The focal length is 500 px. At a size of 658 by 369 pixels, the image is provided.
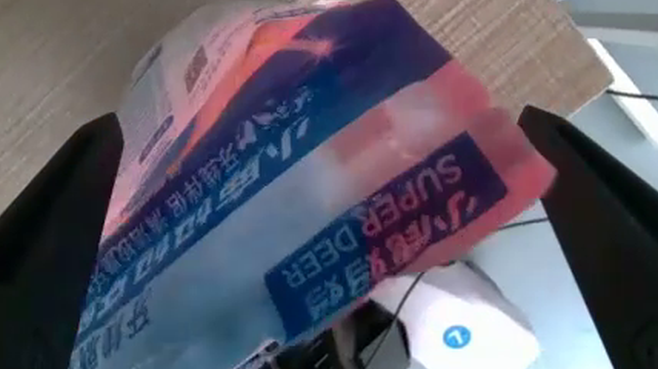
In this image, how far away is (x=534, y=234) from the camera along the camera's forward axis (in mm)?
1148

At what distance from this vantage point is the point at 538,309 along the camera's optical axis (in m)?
1.210

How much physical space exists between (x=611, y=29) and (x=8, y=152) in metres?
0.835

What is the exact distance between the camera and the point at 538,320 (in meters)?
1.217

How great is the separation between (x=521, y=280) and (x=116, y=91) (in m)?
1.117

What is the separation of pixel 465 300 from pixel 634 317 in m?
0.850

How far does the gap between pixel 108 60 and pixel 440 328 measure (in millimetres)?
802

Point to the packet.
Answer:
(308, 217)

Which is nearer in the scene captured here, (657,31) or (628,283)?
(628,283)

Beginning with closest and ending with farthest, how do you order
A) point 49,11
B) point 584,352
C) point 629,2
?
1. point 49,11
2. point 629,2
3. point 584,352

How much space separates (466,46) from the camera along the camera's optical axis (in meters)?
0.241

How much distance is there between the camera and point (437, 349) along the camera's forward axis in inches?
36.45

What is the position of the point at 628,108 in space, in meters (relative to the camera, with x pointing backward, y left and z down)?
(-0.990, -0.553, -0.144)

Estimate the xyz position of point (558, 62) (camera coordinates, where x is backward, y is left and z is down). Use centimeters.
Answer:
(-24.2, -10.6, -5.7)

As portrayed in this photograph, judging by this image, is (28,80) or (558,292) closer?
(28,80)

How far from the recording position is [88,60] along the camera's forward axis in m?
0.233

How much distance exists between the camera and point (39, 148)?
0.244m

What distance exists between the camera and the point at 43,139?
0.796 ft
